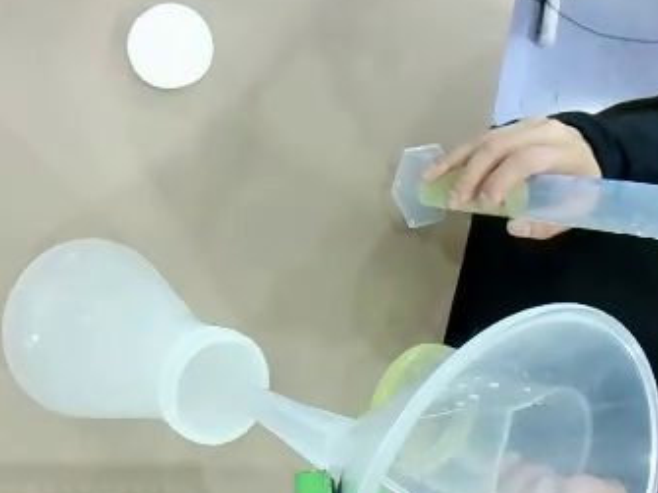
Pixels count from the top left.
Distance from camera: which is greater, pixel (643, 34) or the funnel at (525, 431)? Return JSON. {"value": "pixel (643, 34)"}
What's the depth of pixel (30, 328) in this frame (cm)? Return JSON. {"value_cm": 38.0}
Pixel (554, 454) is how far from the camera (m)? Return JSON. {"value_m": 0.167}
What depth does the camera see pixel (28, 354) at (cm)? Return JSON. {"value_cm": 37.9}
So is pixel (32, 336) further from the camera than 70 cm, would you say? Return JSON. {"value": false}
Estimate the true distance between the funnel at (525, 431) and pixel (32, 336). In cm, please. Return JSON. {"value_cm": 29.8}
